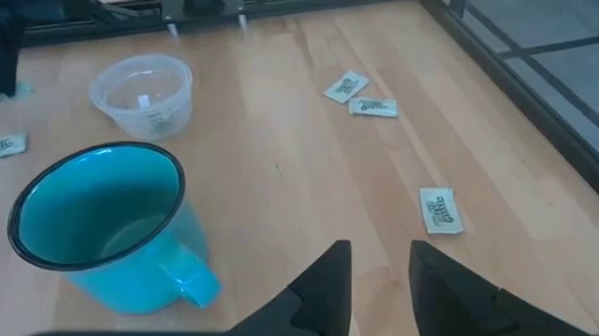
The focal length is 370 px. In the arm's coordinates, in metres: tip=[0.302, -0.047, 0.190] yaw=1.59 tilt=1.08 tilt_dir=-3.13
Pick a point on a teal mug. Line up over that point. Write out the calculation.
Teal mug: pixel (98, 223)
Spot straight below the gripper: below the image
Error right in the image ≈ -0.217 m
Error up in the image ≈ 0.136 m
Image right, in the arm's axes = (cos(yaw), sin(yaw)) = (cos(1.59), sin(1.59)) = (-0.019, 1.000)
Image up, in the arm's axes = (-sin(yaw), cos(yaw)) = (-1.000, -0.019)
Move = error right × image right + error up × image up = -0.217 × (-0.019, 1.000) + 0.136 × (-1.000, -0.019) = (-0.132, -0.220) m
Goal = tip + move = (0.302, -0.047) + (-0.132, -0.220) = (0.170, -0.267) m
Length of the move = √((-0.132)² + (-0.220)²) = 0.257 m
Lined up to begin with (within 0.02 m)? 0.257 ≥ 0.02, so no
